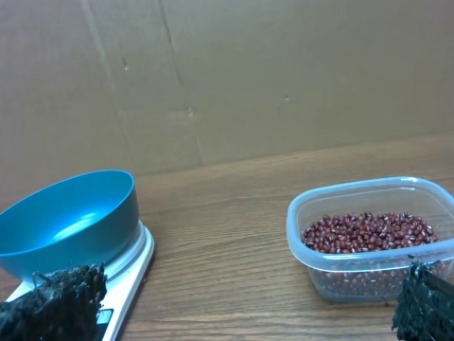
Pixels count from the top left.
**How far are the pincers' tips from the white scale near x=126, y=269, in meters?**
0.31 m

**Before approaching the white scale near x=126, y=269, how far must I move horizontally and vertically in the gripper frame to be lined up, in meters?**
Left 0.15 m, down 0.18 m

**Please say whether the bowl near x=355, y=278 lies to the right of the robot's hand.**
Yes

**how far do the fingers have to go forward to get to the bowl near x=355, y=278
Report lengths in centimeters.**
12 cm

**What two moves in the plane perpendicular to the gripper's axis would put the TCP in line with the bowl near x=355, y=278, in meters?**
Right 0.08 m, down 0.12 m

